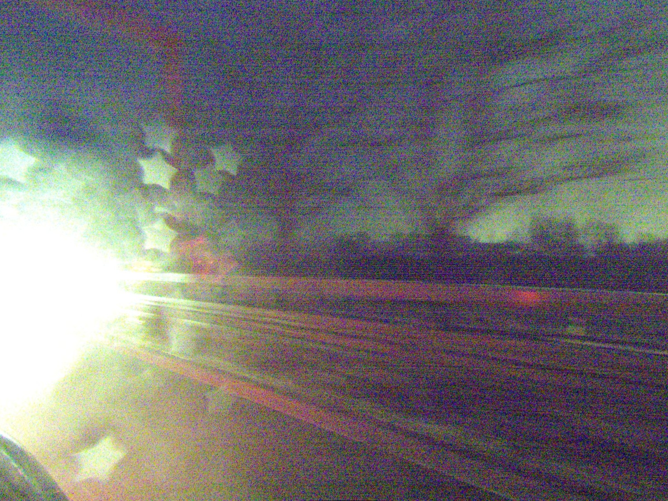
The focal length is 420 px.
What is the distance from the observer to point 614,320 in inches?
120

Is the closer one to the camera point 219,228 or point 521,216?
point 521,216

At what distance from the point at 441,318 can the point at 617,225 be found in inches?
251

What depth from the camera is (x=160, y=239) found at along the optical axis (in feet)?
34.2

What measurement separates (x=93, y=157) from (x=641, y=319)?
78.1ft

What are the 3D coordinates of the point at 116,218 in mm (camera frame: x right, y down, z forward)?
(-11065, -1597, 21680)

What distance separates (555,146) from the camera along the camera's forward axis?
7301 millimetres

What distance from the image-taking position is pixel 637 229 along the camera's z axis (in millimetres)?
11716

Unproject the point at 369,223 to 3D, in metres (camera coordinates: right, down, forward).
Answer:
(1.18, -0.86, 13.78)

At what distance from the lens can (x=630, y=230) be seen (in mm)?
11863

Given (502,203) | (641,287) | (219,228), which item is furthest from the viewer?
(219,228)

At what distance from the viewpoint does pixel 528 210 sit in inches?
548

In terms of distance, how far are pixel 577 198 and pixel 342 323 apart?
13.0m

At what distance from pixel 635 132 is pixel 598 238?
18.3ft

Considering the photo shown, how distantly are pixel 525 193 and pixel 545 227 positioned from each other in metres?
4.03

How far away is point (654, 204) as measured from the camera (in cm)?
972

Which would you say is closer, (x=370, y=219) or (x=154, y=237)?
(x=154, y=237)

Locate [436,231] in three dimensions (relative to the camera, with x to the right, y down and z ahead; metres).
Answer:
(2.56, -0.46, 10.33)

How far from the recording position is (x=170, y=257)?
33.3 feet

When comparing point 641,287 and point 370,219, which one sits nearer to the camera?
point 641,287

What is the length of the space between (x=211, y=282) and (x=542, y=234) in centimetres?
1054

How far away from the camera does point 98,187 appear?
23218 millimetres

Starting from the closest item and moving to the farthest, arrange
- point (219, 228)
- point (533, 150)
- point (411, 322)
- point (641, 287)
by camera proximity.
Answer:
point (641, 287) < point (533, 150) < point (219, 228) < point (411, 322)
